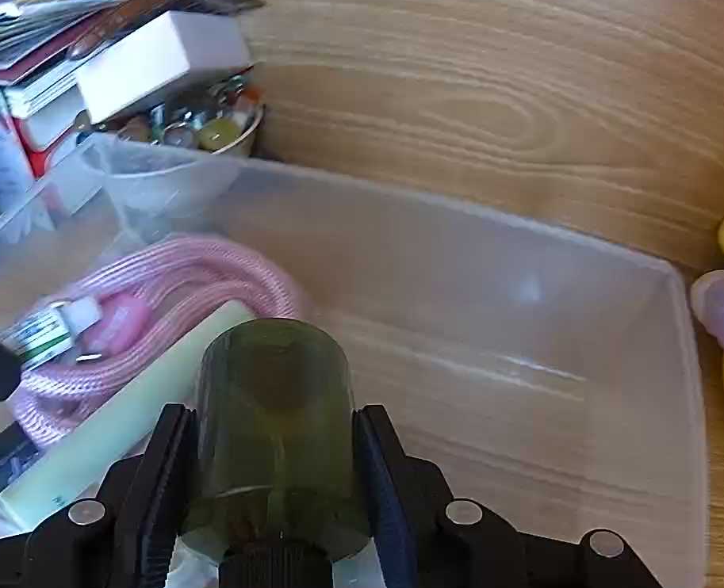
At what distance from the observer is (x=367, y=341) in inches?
8.65

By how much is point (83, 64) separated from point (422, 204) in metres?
0.201

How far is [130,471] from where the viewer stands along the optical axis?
0.272 ft

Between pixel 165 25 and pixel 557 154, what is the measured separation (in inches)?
8.47

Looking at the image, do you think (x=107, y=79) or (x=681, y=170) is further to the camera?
(x=681, y=170)

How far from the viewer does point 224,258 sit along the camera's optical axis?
0.633 feet

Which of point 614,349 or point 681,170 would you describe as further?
point 681,170

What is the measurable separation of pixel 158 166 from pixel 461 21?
16.7cm

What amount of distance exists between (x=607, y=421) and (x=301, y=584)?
16.1 centimetres

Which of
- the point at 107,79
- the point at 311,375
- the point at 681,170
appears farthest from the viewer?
the point at 681,170

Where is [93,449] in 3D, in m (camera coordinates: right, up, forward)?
(-0.074, -0.045, 0.118)

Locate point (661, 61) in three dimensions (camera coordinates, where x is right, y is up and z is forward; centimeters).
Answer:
(16.0, 11.6, 19.7)

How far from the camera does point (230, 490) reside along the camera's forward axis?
8.4 centimetres

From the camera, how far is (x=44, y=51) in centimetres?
19.4

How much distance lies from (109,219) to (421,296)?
0.504ft

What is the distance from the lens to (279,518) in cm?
8.4

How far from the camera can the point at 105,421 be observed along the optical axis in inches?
4.92

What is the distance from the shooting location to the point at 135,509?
0.072 m

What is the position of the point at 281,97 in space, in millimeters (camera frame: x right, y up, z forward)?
(-46, 119, 279)

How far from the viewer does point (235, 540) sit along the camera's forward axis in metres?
0.081

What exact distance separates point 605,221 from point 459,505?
24.5cm

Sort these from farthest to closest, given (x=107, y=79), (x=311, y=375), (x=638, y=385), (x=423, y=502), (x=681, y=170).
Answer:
(x=681, y=170) > (x=107, y=79) > (x=638, y=385) > (x=311, y=375) > (x=423, y=502)
